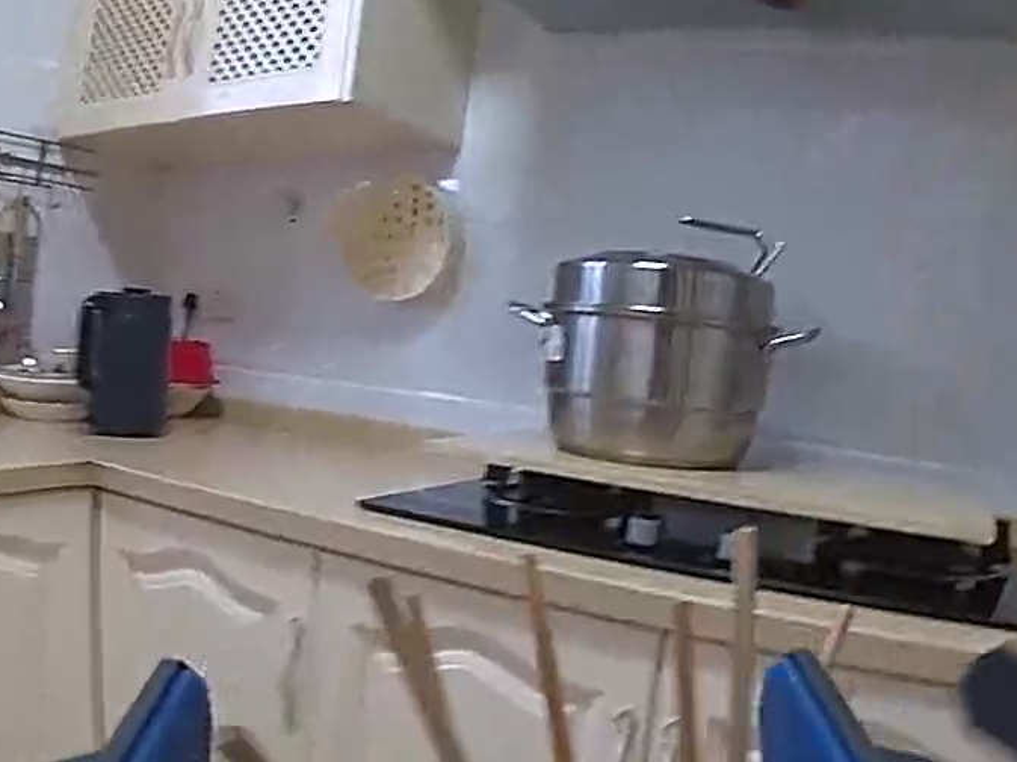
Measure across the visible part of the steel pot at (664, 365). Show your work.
Real span ≈ 29.5 cm
Edge pixels: (546, 397), (779, 322)
Span in the image = √((779 − 546)² + (397 − 322)²) = 245 px
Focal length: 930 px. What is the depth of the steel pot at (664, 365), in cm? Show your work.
Depth = focal length × real span ÷ span in the image = 930 × 29.5 ÷ 245 = 112.0 cm
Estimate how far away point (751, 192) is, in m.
1.310
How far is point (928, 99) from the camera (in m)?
1.163
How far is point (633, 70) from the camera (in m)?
1.394
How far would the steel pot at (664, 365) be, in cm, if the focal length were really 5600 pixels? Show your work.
Depth = focal length × real span ÷ span in the image = 5600 × 29.5 ÷ 245 = 674.3 cm
